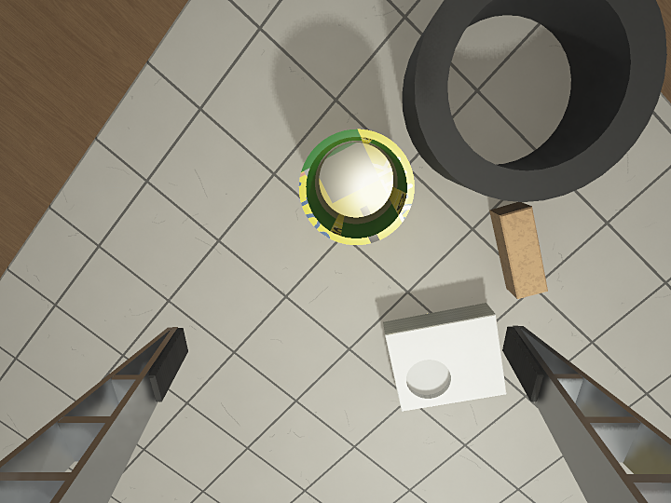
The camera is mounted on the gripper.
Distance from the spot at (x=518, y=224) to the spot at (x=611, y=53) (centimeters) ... 8.6 cm
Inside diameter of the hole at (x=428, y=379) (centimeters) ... 2.7 cm
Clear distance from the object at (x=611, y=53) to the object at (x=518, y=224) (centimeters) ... 0.9 cm
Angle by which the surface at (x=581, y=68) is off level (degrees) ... 90 degrees
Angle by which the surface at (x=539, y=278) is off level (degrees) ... 1 degree
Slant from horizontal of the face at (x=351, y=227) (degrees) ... 86 degrees
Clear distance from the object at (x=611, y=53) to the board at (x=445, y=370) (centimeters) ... 7.0 cm
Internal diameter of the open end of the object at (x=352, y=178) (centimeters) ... 4.8 cm
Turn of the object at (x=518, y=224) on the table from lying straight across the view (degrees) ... 73 degrees
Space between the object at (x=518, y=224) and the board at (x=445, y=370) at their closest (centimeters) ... 1.5 cm
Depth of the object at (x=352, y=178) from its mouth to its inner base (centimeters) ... 4.2 cm
